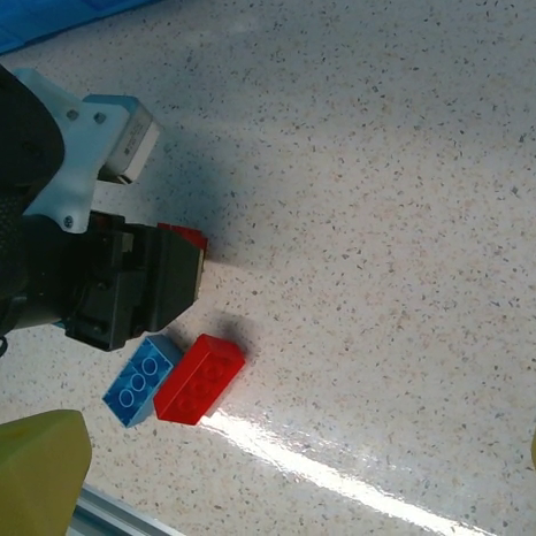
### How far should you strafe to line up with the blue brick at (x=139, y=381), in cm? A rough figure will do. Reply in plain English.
The lateral offset of the blue brick at (x=139, y=381) from the gripper fingertips is 12cm to the left.

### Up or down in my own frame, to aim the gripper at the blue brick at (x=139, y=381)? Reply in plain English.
To aim directly at the blue brick at (x=139, y=381), the end effector must shift, in its own frame, down.

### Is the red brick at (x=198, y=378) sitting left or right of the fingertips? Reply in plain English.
The lateral correction needed for the red brick at (x=198, y=378) is to the left.

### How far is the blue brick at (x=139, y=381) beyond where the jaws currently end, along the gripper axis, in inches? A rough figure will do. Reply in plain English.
Ignoring sideways offset, the blue brick at (x=139, y=381) is ahead of the fingertips along the tool axis by 8in.

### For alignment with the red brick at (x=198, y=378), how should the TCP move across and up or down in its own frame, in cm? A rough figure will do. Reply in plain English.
To line the gripper up with the red brick at (x=198, y=378) in its own frame, it should move 7cm to the left and 13cm down.

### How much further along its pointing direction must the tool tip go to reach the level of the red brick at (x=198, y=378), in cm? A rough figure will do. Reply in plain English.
The remaining forward travel before the fingers are even with the red brick at (x=198, y=378) is 17cm.

